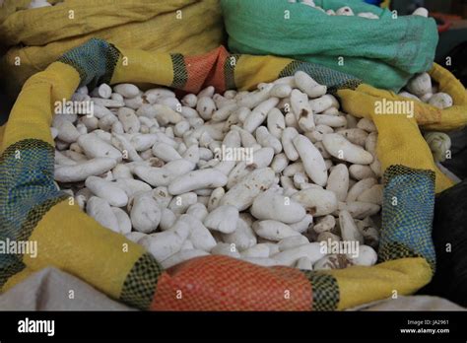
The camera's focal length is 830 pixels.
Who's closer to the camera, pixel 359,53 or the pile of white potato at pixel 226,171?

The pile of white potato at pixel 226,171

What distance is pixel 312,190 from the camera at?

46 inches

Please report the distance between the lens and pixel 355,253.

41 inches

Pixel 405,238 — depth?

41 inches

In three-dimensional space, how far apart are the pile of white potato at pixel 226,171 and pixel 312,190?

5 inches

